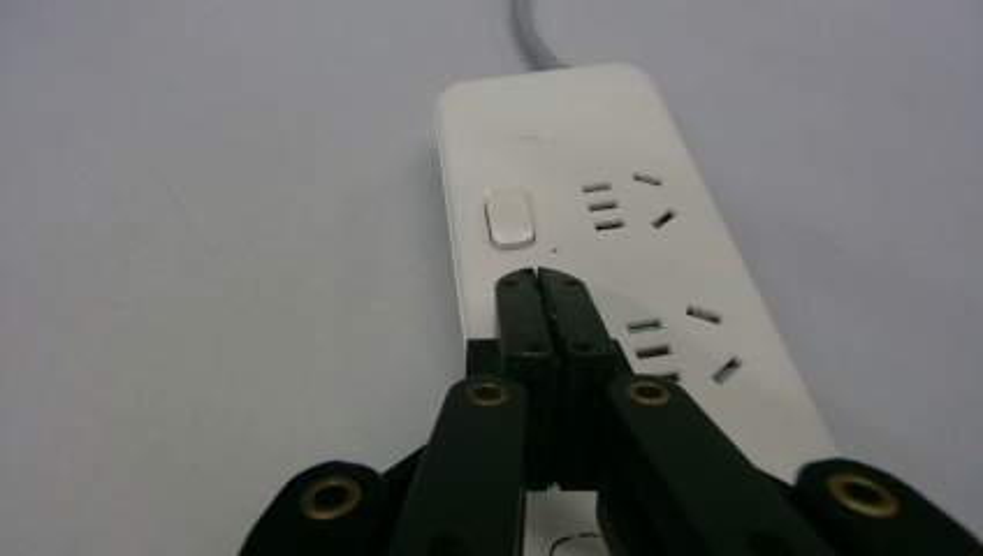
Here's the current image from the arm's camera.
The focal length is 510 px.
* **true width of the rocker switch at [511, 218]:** 1.1 cm
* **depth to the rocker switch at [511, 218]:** 12.9 cm
